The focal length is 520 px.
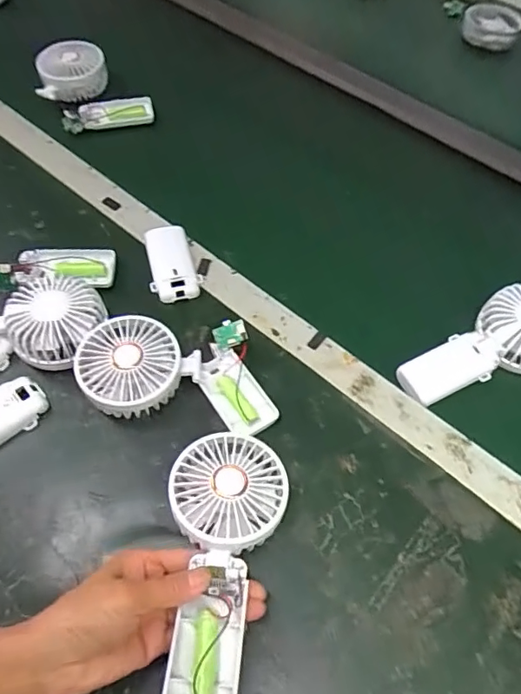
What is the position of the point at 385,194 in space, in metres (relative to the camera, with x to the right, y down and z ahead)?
(0.220, -0.270, 0.912)

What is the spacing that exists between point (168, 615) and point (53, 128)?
0.632 metres

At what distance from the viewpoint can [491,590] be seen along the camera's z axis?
1.296ft

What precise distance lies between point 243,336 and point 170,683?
0.275m

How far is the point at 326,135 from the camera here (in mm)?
951

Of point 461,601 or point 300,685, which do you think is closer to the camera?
point 300,685

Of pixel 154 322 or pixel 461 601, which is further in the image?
pixel 154 322

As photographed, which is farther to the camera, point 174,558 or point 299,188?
point 299,188

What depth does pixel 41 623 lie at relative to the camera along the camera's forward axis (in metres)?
0.306

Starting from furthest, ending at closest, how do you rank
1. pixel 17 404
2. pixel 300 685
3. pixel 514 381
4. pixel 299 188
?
1. pixel 299 188
2. pixel 514 381
3. pixel 17 404
4. pixel 300 685

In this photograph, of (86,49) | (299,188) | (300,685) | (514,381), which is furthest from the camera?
(299,188)

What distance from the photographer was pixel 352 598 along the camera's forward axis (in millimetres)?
387

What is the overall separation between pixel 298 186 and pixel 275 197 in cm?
5.8

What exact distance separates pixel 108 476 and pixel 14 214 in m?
0.355

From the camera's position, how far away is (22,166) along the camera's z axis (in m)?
0.649

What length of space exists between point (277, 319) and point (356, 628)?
277 mm

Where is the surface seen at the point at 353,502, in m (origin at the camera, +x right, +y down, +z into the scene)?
(0.077, 0.129, 0.425)

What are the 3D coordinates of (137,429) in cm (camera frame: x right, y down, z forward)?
(-10.8, 7.3, 45.2)

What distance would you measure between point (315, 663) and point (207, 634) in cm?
8.6

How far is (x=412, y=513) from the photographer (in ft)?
1.387

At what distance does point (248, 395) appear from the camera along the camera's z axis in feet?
1.504

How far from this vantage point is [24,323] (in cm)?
46.0

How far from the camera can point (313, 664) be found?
1.179 ft
